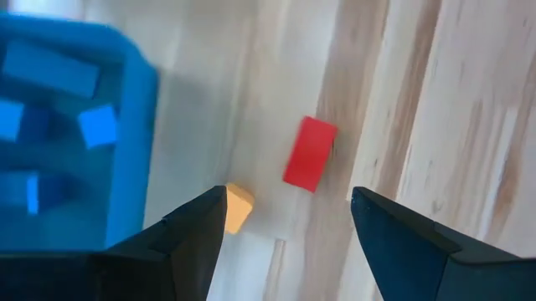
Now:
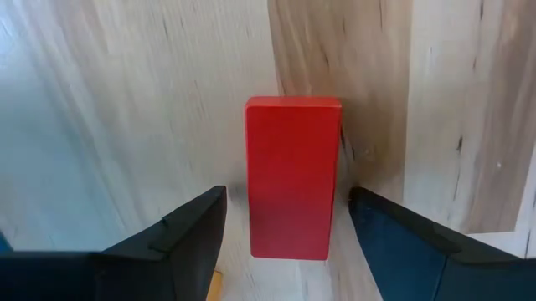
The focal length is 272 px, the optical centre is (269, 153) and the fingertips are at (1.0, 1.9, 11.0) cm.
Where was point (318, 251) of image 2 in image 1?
[312, 184]
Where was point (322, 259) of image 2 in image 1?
[311, 190]
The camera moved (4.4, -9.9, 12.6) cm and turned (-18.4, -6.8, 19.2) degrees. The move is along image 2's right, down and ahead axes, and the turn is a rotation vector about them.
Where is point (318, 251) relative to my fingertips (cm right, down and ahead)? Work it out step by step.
Match in image 1: (312, 184)
Lens distortion: small
Without the rotation = (312, 184) rotated by (18.4, 6.8, -19.2) degrees = (340, 74)
Disparity in y = 74 - 251 = -177 px
Pixels from centre = 74 - 153 = -79 px
Depth = (focal length × move down - pixels from centre × move ahead) / disparity = (272 × (-9.9) - (-79) × 12.6) / (-177) = (-2692.8 - (-995.4)) / (-177) = -1697.4 / (-177) = 9.6 cm
Right of the camera = (x - centre x) × depth / focal length = (318 - 269) × 9.6 / 272 = 1.7 cm
Down from the camera = (y - centre y) × depth / focal length = (251 - 153) × 9.6 / 272 = 3.5 cm
Offset = (right, down, depth) - fingertips = (1.7, 3.5, 9.6) - (1.0, 1.9, 11.0) = (0.7, 1.6, -1.4) cm
Between the fingers? maybe
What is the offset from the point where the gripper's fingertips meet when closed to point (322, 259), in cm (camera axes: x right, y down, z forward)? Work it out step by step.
Match in image 1: (311, 190)
Lens distortion: small
Without the rotation = (311, 190) rotated by (18.4, 6.8, -19.2) degrees = (341, 81)
Disparity in y = 81 - 259 = -178 px
Pixels from centre = 81 - 153 = -72 px
Depth = (focal length × move down - pixels from centre × move ahead) / disparity = (272 × (-9.9) - (-72) × 12.6) / (-178) = (-2692.8 - (-907.2)) / (-178) = -1785.6 / (-178) = 10.0 cm
Right of the camera = (x - centre x) × depth / focal length = (322 - 269) × 10.0 / 272 = 1.9 cm
Down from the camera = (y - centre y) × depth / focal length = (259 - 153) × 10.0 / 272 = 3.9 cm
Offset = (right, down, depth) - fingertips = (1.9, 3.9, 10.0) - (1.0, 1.9, 11.0) = (0.9, 2.0, -1.0) cm
Between the fingers? maybe
